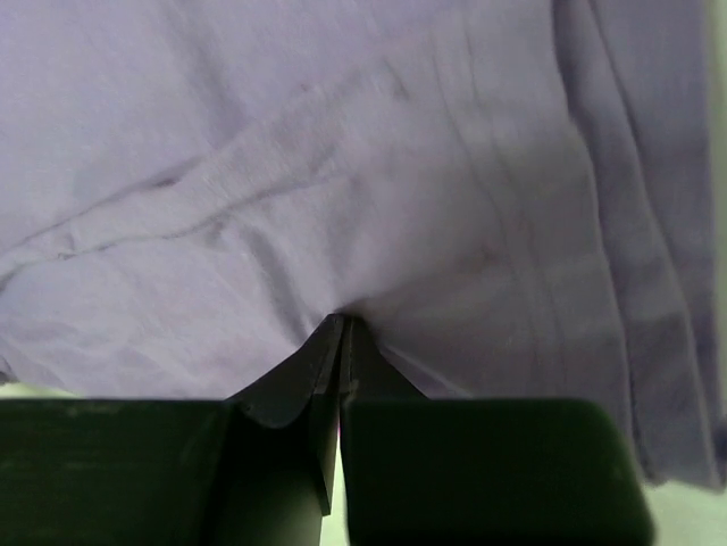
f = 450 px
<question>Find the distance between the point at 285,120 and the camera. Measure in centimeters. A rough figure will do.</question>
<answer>11</answer>
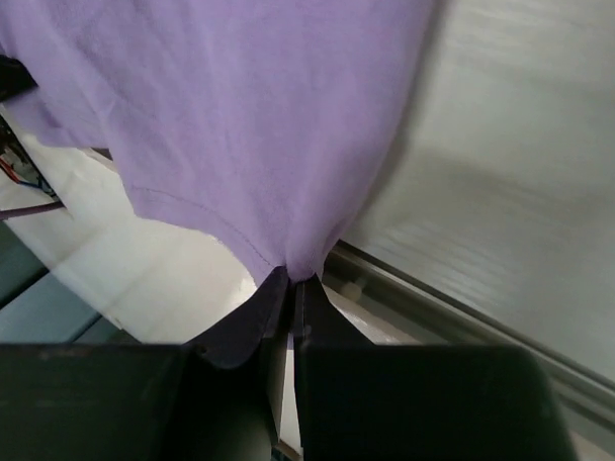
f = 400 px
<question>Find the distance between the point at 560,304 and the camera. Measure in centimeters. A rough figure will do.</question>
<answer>11</answer>
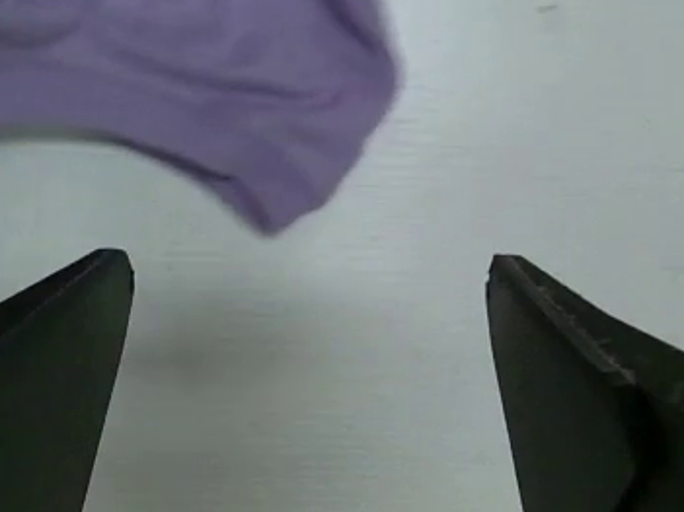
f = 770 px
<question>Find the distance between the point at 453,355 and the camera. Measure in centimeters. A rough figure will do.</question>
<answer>29</answer>
